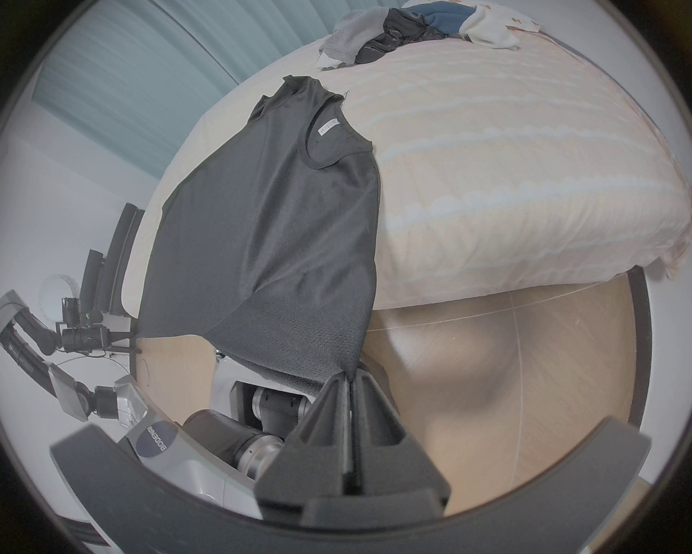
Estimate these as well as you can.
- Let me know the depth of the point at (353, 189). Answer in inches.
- Roughly 6.6 in.
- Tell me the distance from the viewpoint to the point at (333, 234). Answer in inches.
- Roughly 6.5 in.
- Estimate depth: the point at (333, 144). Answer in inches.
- Roughly 7.9 in.
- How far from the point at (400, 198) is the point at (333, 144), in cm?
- Roughly 12.2 cm.
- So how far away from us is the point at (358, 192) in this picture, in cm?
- Roughly 16.4 cm.
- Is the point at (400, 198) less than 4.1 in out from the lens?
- No.
